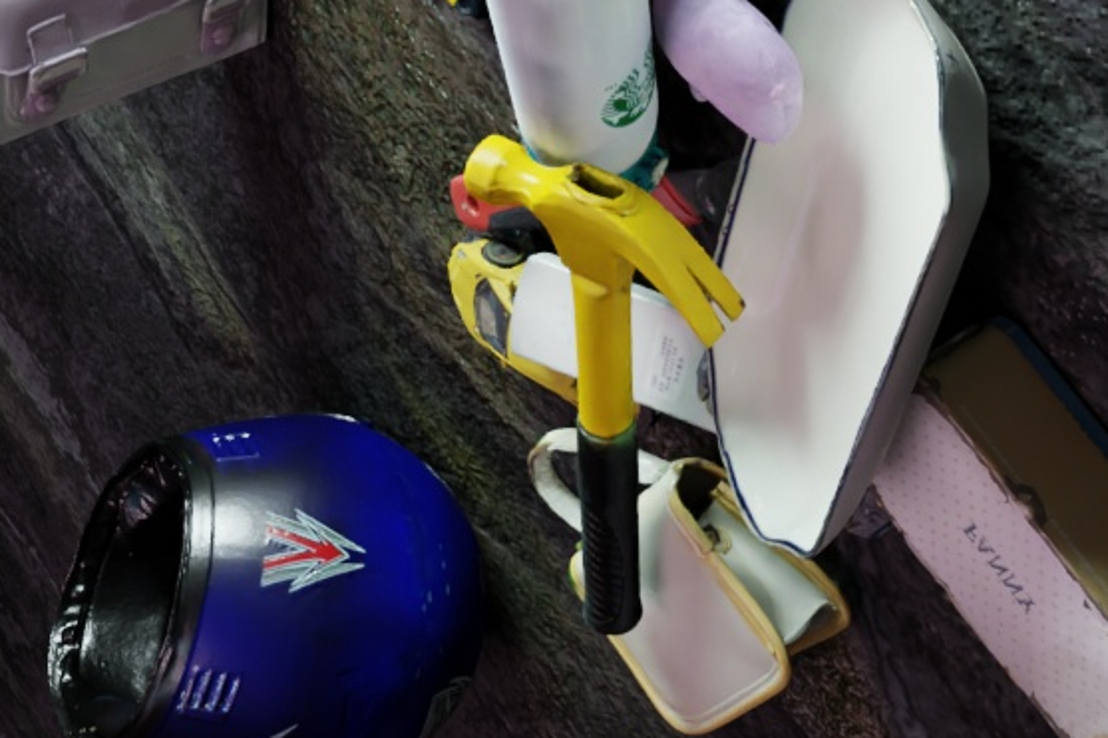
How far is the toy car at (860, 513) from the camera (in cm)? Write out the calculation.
Edge pixels: (698, 368), (885, 535)
True size across the line of sight: about 11.7 cm
Size in pixels = sqrt((885 - 698)^2 + (535 - 368)^2) = 251 px
Focal length: about 1830 px
Distance from the camera = focal length * true size / size in pixels = 1830 * 11.7 / 251 = 85.3 cm
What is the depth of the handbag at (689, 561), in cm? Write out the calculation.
Edge pixels: (539, 439), (785, 688)
True size across the line of sight: about 18.8 cm
Size in pixels = sqrt((785 - 539)^2 + (688 - 439)^2) = 350 px
Distance from the camera = focal length * true size / size in pixels = 1830 * 18.8 / 350 = 98.3 cm
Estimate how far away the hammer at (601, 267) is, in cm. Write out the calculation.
Edge pixels: (495, 134), (633, 627)
True size across the line of sight: about 24.2 cm
Size in pixels = sqrt((633 - 495)^2 + (627 - 134)^2) = 512 px
Distance from the camera = focal length * true size / size in pixels = 1830 * 24.2 / 512 = 86.5 cm
